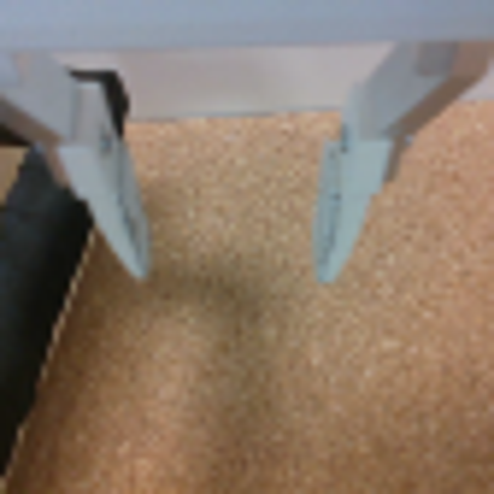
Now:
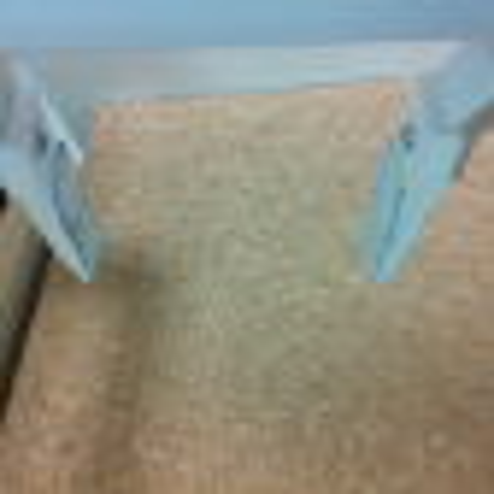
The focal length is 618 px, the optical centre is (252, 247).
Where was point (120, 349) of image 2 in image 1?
out of view
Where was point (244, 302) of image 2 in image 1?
out of view
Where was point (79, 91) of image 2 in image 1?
out of view
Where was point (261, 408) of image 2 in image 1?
out of view
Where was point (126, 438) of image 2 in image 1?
out of view
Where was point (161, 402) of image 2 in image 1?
out of view
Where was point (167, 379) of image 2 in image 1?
out of view
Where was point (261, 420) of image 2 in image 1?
out of view
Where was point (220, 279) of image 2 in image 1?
out of view
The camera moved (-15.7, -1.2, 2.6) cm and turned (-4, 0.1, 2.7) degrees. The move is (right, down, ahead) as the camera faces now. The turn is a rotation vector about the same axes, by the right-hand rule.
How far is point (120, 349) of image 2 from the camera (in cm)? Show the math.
In image 1: out of view, so can't triangulate
Estimated depth ~ 34.5 cm
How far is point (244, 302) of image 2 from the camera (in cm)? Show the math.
In image 1: out of view, so can't triangulate
Estimated depth ~ 35.2 cm
